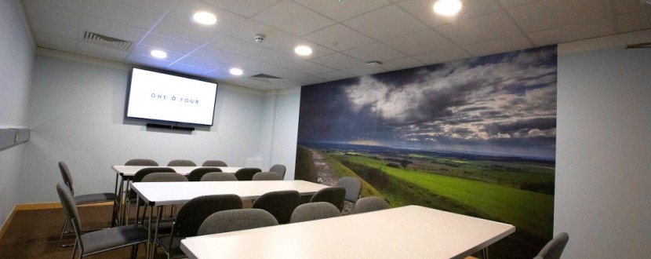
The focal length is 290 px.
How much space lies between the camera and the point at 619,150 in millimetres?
2688

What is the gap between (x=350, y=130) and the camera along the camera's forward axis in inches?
204

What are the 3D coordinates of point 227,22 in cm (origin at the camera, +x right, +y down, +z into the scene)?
(-102, -111, 296)

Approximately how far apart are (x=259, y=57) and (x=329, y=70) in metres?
1.18

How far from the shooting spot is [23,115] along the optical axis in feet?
12.7

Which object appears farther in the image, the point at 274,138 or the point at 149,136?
the point at 274,138

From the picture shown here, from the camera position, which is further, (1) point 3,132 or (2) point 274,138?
(2) point 274,138

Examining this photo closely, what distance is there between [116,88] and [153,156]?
136cm

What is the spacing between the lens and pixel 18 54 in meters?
3.06

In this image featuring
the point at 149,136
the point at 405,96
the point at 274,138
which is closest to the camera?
the point at 405,96

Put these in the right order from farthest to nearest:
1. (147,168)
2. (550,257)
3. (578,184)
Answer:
(147,168) > (578,184) > (550,257)

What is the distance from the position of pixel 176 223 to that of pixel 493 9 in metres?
2.97

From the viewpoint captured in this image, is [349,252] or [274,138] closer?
[349,252]

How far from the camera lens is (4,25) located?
7.57 feet

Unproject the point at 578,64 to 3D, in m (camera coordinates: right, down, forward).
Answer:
(2.60, -0.67, 2.96)

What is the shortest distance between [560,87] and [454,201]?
5.71 ft

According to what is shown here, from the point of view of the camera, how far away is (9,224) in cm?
360

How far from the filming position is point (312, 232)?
160 centimetres

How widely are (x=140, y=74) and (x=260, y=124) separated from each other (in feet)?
8.98

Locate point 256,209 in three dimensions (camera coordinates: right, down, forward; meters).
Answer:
(-0.43, 0.50, 1.77)

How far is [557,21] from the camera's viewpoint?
8.37ft

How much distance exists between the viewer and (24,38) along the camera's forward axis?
10.8 feet

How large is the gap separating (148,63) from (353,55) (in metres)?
3.65
